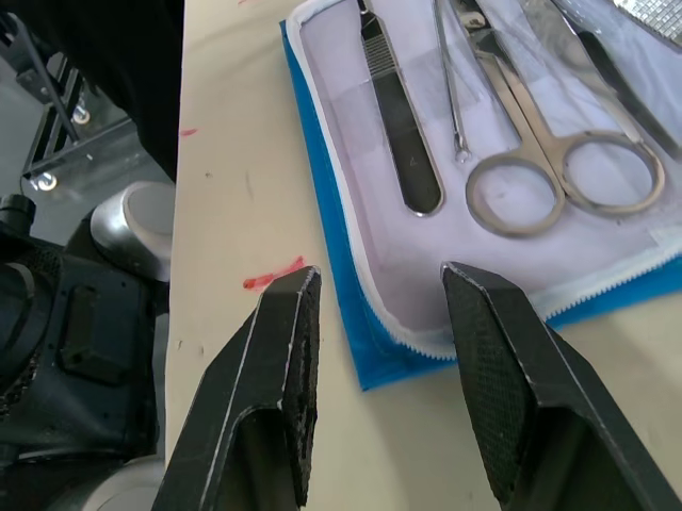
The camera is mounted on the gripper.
Determine whether point <230, 187> is located at a distance greater than 0.07 metres from the camera. Yes or no?
Yes
What's the range from the camera to point <536, 18> in meters? A rough figure will do.
0.14
What's the straight distance from point <230, 187> over to point <600, 247> in meters? A rough figure will do.
0.12
Point <521, 33> and point <514, 366>: which one is nearer to the camera?
point <514, 366>
Point <296, 89> and point <600, 247>: which one is nearer to the camera?
point <600, 247>
